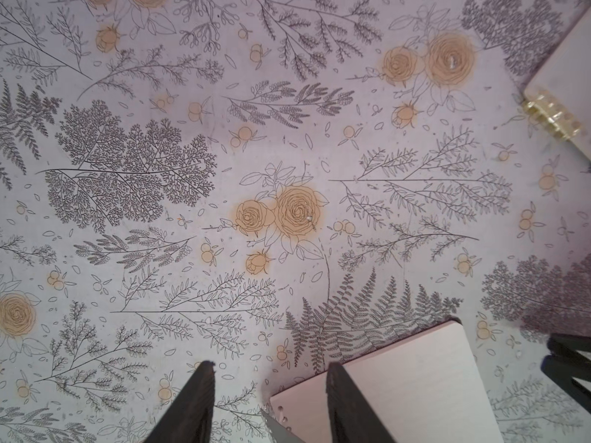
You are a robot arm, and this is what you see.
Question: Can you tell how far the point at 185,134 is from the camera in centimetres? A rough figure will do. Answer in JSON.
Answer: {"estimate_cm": 22}

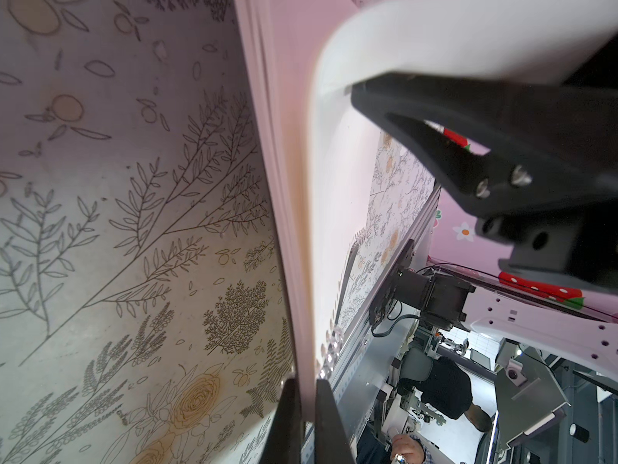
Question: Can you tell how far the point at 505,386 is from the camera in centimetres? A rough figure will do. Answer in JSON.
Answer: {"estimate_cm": 73}

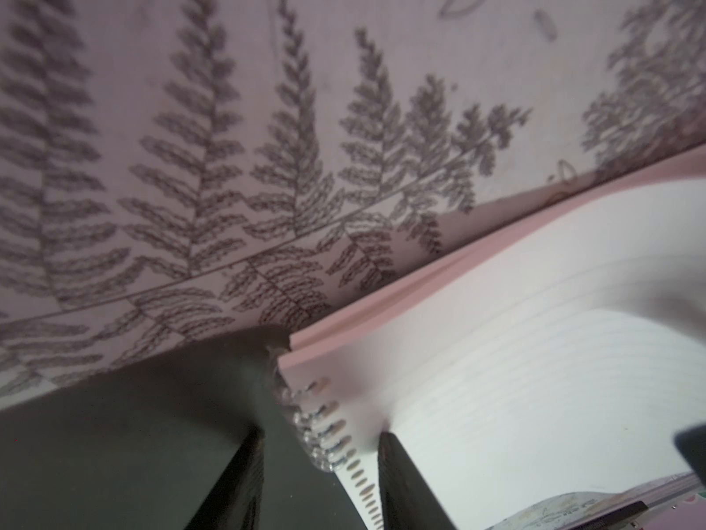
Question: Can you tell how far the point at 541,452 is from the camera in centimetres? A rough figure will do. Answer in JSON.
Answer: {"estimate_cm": 15}

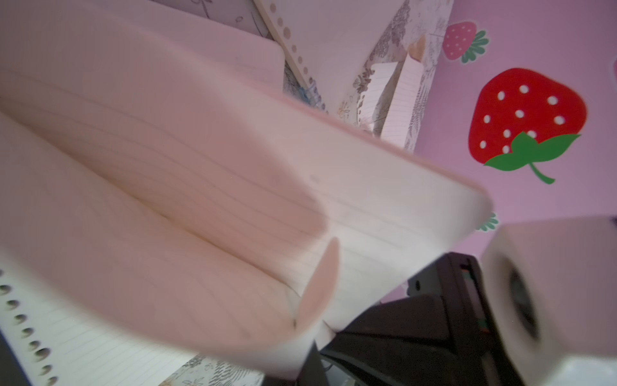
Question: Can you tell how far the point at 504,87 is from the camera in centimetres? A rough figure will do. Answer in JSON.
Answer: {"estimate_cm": 43}

